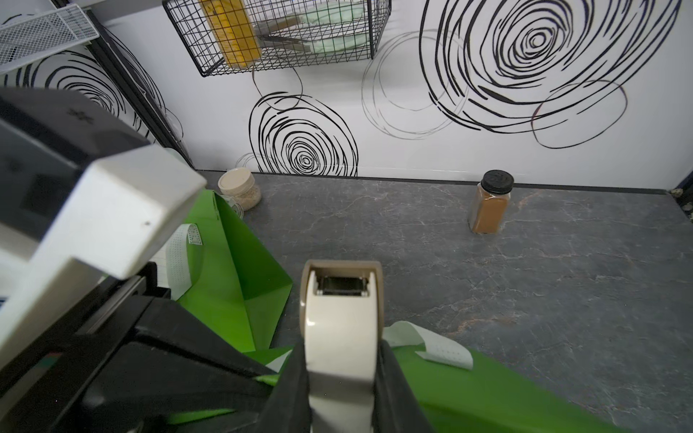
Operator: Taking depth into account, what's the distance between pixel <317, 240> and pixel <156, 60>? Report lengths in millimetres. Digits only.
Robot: 592
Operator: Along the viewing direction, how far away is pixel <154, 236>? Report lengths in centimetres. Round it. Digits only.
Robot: 7
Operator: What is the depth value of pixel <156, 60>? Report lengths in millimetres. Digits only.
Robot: 606
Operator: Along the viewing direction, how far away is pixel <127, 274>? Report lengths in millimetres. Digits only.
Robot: 72
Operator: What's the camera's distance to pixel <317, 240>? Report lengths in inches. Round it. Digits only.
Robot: 20
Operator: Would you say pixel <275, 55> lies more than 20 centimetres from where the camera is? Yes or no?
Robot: Yes
